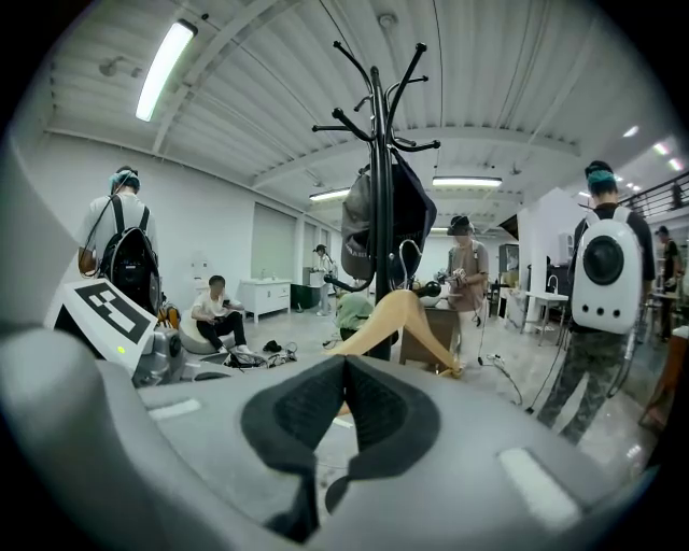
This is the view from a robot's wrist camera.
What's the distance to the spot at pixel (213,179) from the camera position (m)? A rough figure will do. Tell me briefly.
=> Maybe 2.3 m.
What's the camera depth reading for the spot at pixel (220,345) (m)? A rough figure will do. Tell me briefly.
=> 1.6 m.
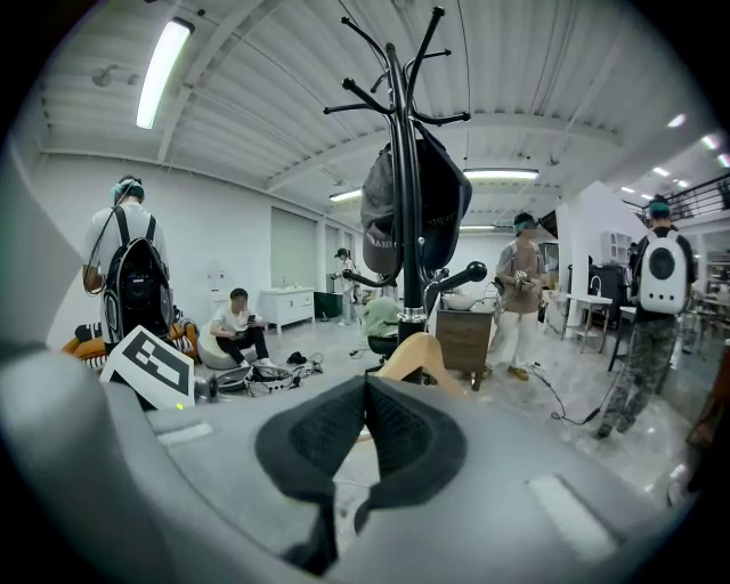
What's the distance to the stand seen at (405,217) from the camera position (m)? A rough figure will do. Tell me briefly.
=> Maybe 0.3 m.
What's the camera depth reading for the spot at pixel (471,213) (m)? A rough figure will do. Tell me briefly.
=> 4.1 m.
